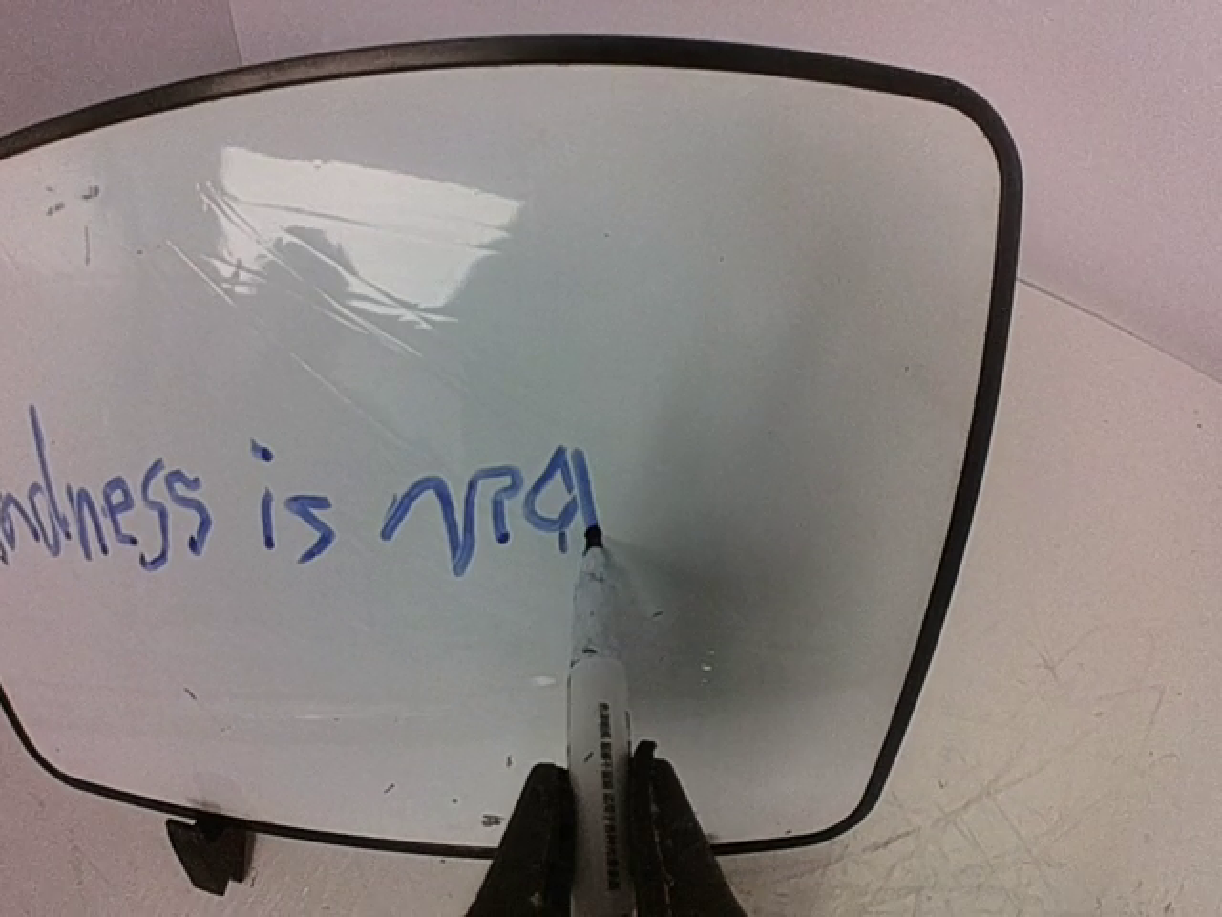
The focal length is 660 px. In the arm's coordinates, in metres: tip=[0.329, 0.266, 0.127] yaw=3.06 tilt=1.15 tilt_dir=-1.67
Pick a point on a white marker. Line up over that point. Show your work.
White marker: pixel (600, 746)
Where the gripper would land: (611, 791)
Gap right in the picture ≈ -0.001 m
Gap up in the picture ≈ 0.005 m
Picture right, in the arm's axes = (cos(yaw), sin(yaw)) = (cos(3.06), sin(3.06)) = (-0.997, 0.082)
Picture up, in the arm's axes = (-sin(yaw), cos(yaw)) = (-0.082, -0.997)
Move = gap right * picture right + gap up * picture up = -0.001 * (-0.997, 0.082) + 0.005 * (-0.082, -0.997) = (0.001, -0.005) m
Target = tip + move = (0.329, 0.266) + (0.001, -0.005) = (0.330, 0.261) m
Length of the move = sqrt(0.001^2 + (-0.005)^2) = 0.005 m
Lined up to begin with (within 0.02 m)? 0.005 < 0.02, so yes
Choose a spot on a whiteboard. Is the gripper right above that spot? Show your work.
Whiteboard: pixel (375, 329)
Where the gripper would land: (611, 791)
Gap right in the picture ≈ -0.043 m
Gap up in the picture ≈ 0.072 m
Picture right, in the arm's axes = (cos(yaw), sin(yaw)) = (cos(3.06), sin(3.06)) = (-0.997, 0.082)
Picture up, in the arm's axes = (-sin(yaw), cos(yaw)) = (-0.082, -0.997)
Move = gap right * picture right + gap up * picture up = -0.043 * (-0.997, 0.082) + 0.072 * (-0.082, -0.997) = (0.037, -0.075) m
Target = tip + move = (0.329, 0.266) + (0.037, -0.075) = (0.366, 0.191) m
Length of the move = sqrt(0.037^2 + (-0.075)^2) = 0.084 m
Lined up (within 0.02 m)? 0.084 >= 0.02, so no
